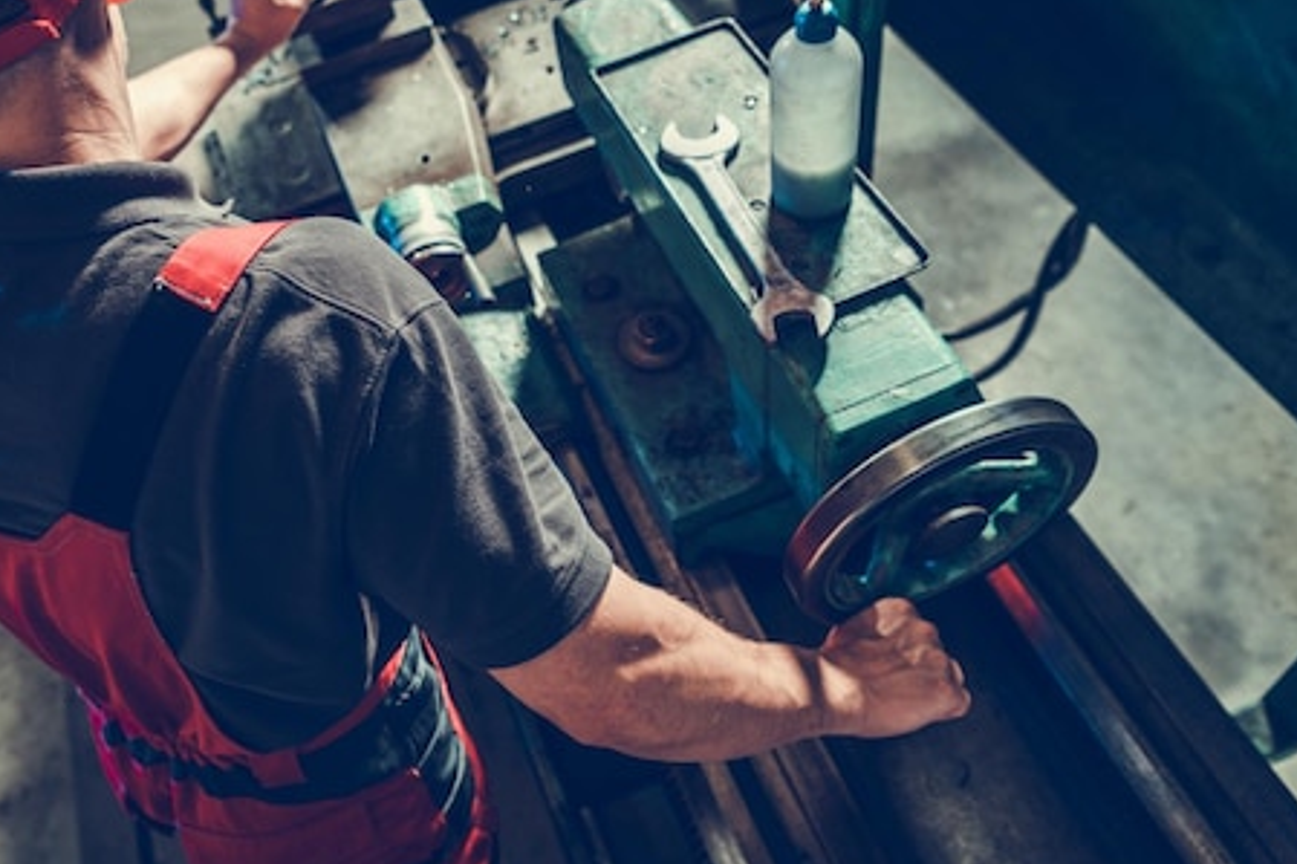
Operator: What is the longest measurement of the lathe handwheel at x=940, y=507?
[a] 13 cm
[b] 41 cm
[c] 23 cm
[d] 72 cm
Robot: c
Operator: From this vantage point, how far off is the white plastic oil bottle at x=813, y=79?
[a] 58 cm
[b] 104 cm
Robot: b
Operator: Any idea how far the lathe handwheel at x=940, y=507 is from the white plastic oil bottle at x=813, y=79?
[a] 31 cm
[b] 19 cm
Robot: a
Operator: What's the camera's distance to the lathe handwheel at x=940, y=507?
[a] 498 cm
[b] 232 cm
[c] 108 cm
Robot: c
